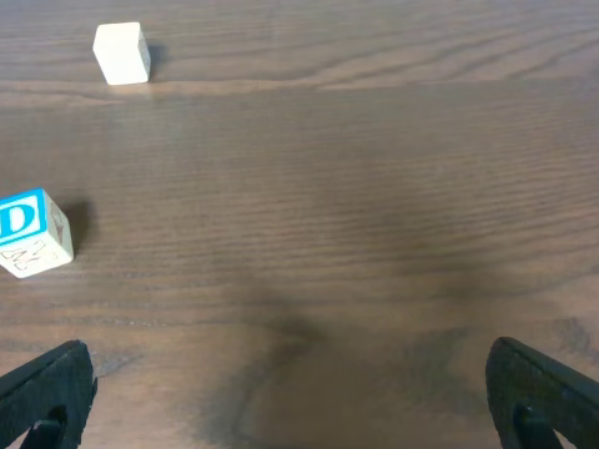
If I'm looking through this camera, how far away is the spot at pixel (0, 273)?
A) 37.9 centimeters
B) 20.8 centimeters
B
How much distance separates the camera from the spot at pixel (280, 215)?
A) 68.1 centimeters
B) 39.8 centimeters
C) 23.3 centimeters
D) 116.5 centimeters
C
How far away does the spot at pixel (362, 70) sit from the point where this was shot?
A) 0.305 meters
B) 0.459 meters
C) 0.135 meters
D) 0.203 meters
A
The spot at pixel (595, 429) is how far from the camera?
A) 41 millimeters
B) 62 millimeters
B
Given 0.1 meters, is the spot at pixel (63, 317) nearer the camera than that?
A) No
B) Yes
A
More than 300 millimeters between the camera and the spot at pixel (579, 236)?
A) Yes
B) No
B
